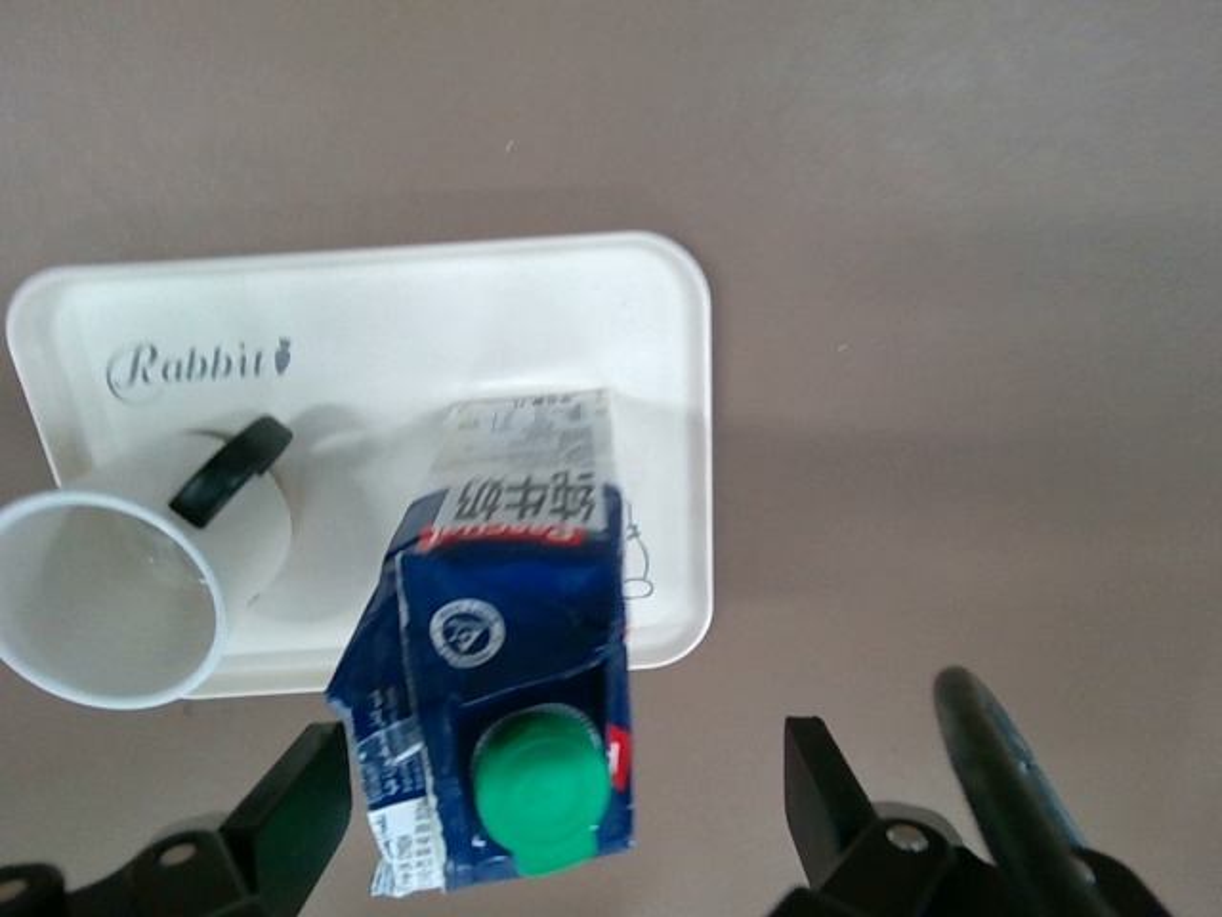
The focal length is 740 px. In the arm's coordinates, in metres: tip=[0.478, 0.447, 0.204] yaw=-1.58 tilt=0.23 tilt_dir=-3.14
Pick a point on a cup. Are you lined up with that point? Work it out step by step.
Cup: at (128, 564)
Where the gripper would land: (567, 722)
Gap right in the image ≈ -0.215 m
Gap up in the image ≈ -0.047 m, ignoring height (the point only appears above the landing spot because of the viewpoint)
Image right, in the arm's axes = (cos(yaw), sin(yaw)) = (cos(-1.58), sin(-1.58)) = (-0.009, -1.000)
Image up, in the arm's axes = (-sin(yaw), cos(yaw)) = (1.000, -0.009)
Move = gap right * image right + gap up * image up = -0.215 * (-0.009, -1.000) + (-0.047) * (1.000, -0.009) = (-0.045, 0.215) m
New position = tip + move = (0.478, 0.447) + (-0.045, 0.215) = (0.433, 0.662) m
Length of the move = sqrt((-0.045)^2 + 0.215^2) = 0.220 m
Lined up (within 0.02 m)? 0.220 >= 0.02, so no
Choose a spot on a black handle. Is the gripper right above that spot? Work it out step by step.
Black handle: at (260, 444)
Where the gripper would land: (567, 722)
Gap right in the image ≈ -0.128 m
Gap up in the image ≈ 0.020 m
Image right, in the arm's axes = (cos(yaw), sin(yaw)) = (cos(-1.58), sin(-1.58)) = (-0.009, -1.000)
Image up, in the arm's axes = (-sin(yaw), cos(yaw)) = (1.000, -0.009)
Move = gap right * image right + gap up * image up = -0.128 * (-0.009, -1.000) + 0.020 * (1.000, -0.009) = (0.021, 0.128) m
New position = tip + move = (0.478, 0.447) + (0.021, 0.128) = (0.499, 0.575) m
Length of the move = sqrt(0.021^2 + 0.128^2) = 0.130 m
Lined up (within 0.02 m)? 0.130 >= 0.02, so no
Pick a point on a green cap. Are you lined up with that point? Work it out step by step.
Green cap: at (541, 774)
Where the gripper would land: (567, 722)
Gap right in the image ≈ -0.006 m
Gap up in the image ≈ -0.009 m
Image right, in the arm's axes = (cos(yaw), sin(yaw)) = (cos(-1.58), sin(-1.58)) = (-0.009, -1.000)
Image up, in the arm's axes = (-sin(yaw), cos(yaw)) = (1.000, -0.009)
Move = gap right * image right + gap up * image up = -0.006 * (-0.009, -1.000) + (-0.009) * (1.000, -0.009) = (-0.009, 0.006) m
New position = tip + move = (0.478, 0.447) + (-0.009, 0.006) = (0.469, 0.453) m
Length of the move = sqrt((-0.009)^2 + 0.006^2) = 0.011 m
Lined up (within 0.02 m)? 0.011 < 0.02, so yes
